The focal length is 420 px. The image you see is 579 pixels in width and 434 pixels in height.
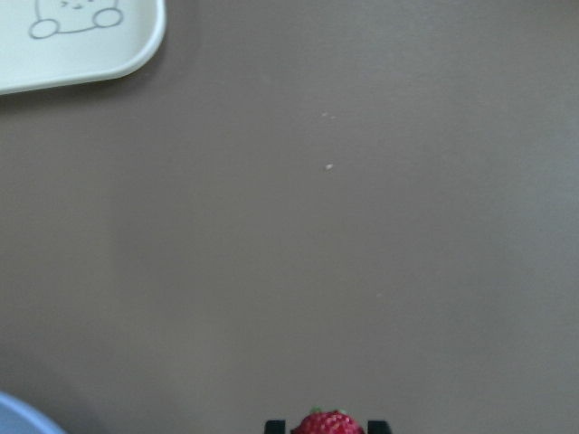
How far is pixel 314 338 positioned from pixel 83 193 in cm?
14.9

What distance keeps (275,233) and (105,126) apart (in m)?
0.114

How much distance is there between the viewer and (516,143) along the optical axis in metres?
0.212

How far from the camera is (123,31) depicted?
0.777ft

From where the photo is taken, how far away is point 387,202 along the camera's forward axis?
0.707 ft

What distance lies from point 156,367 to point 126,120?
0.445 feet

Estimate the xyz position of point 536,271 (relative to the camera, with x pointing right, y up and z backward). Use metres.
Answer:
(0.122, -0.028, -0.206)

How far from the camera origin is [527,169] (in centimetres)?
21.1

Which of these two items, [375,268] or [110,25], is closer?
[375,268]

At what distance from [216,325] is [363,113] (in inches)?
5.34

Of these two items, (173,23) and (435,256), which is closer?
(435,256)

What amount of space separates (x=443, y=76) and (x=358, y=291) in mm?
121

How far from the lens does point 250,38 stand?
0.229 meters

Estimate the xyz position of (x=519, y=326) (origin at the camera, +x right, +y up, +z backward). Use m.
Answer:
(0.113, -0.055, -0.204)

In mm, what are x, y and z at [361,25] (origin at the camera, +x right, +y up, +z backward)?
(38, 102, -224)

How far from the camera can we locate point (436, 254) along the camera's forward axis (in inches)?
8.31

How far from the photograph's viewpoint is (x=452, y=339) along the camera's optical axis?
0.206m

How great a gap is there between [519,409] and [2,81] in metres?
0.327

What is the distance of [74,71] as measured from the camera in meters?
0.237

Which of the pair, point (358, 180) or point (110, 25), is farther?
point (110, 25)

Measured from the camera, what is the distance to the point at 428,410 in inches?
8.04
